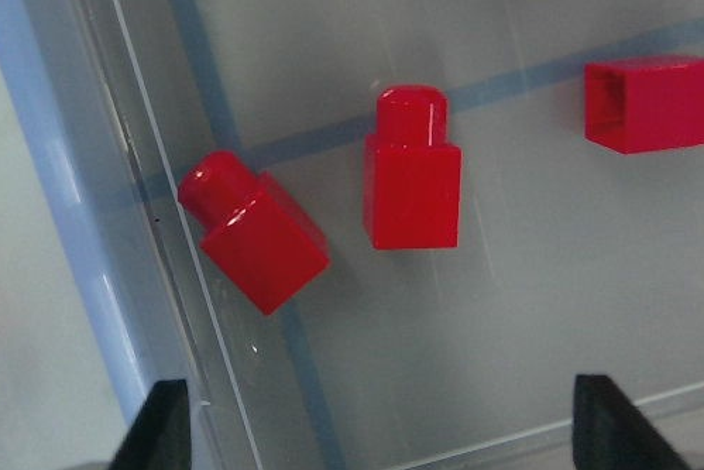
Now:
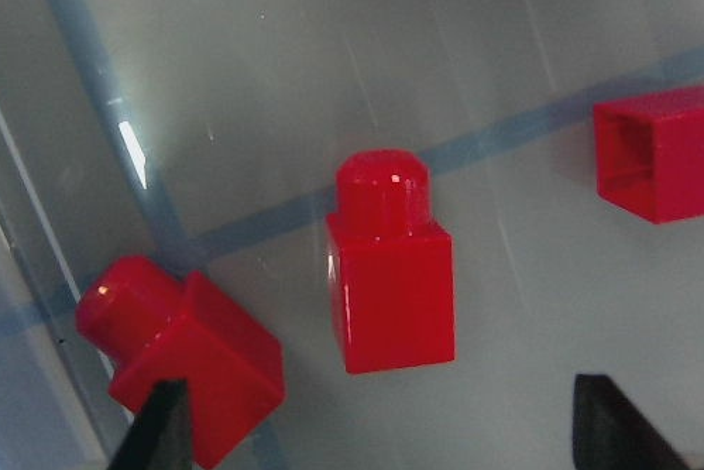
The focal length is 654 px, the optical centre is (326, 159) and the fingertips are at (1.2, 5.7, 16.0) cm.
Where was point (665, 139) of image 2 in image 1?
[633, 87]
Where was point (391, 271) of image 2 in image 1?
[413, 171]
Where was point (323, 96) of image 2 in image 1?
[372, 43]
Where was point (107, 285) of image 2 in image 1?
[202, 170]
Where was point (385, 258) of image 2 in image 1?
[410, 162]
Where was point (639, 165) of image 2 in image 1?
[620, 115]
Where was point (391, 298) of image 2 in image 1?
[411, 192]
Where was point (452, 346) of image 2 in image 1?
[455, 236]
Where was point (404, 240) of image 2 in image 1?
[425, 149]
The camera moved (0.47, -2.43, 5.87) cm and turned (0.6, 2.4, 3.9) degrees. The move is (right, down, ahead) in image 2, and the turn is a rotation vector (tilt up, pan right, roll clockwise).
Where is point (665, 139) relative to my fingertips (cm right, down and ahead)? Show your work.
Same point in image 1: (633, 87)
Lens distortion: small
With the camera's turn undone = (633, 87) rotated by (-0.6, -2.4, -3.9) degrees = (595, 76)
Shift in x = 595 - 665 = -70 px
Pixels from centre = 595 - 326 = 269 px
Depth = (focal length * move right - pixels from centre * move ahead) / shift = (654 * 0.47 - 269 * 5.87) / (-70) = (307.38 - 1579.03) / (-70) = -1271.65 / (-70) = 18.2 cm
Right of the camera = (x - centre x) * depth / focal length = (665 - 326) * 18.2 / 654 = 9.4 cm
Down from the camera = (y - centre y) * depth / focal length = (139 - 159) * 18.2 / 654 = -0.6 cm
Offset = (right, down, depth) - fingertips = (9.4, -0.6, 18.2) - (1.2, 5.7, 16.0) = (8.2, -6.3, 2.2) cm
Between the fingers? no
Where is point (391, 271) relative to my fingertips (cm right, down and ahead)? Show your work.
Same point in image 1: (413, 171)
Lens distortion: small
With the camera's turn undone = (413, 171) rotated by (-0.6, -2.4, -3.9) degrees = (386, 173)
Shift in y = 173 - 271 = -98 px
Pixels from centre = 173 - 159 = 14 px
Depth = (focal length * move down - pixels from centre * move ahead) / shift = (654 * (-2.43) - 14 * 5.87) / (-98) = (-1589.22 - 82.18) / (-98) = -1671.4 / (-98) = 17.1 cm
Right of the camera = (x - centre x) * depth / focal length = (391 - 326) * 17.1 / 654 = 1.7 cm
Down from the camera = (y - centre y) * depth / focal length = (271 - 159) * 17.1 / 654 = 2.9 cm
Offset = (right, down, depth) - fingertips = (1.7, 2.9, 17.1) - (1.2, 5.7, 16.0) = (0.5, -2.8, 1.1) cm
Between the fingers? no
